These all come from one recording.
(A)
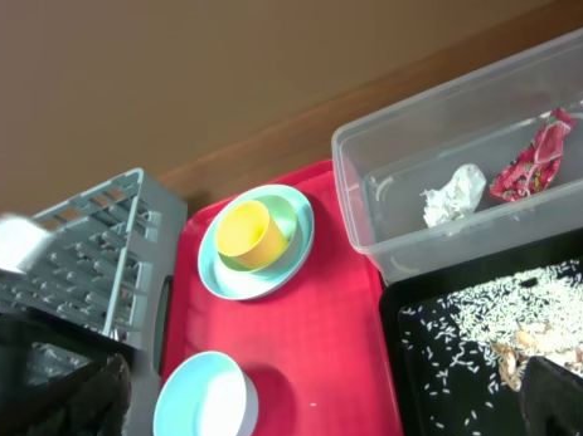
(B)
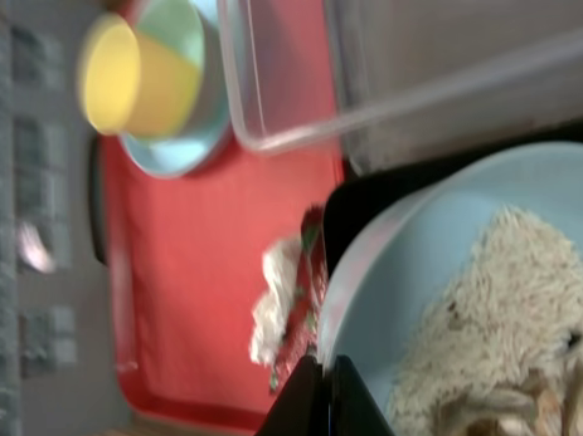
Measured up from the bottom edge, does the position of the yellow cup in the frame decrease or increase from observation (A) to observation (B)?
increase
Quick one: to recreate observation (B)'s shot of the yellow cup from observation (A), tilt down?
yes
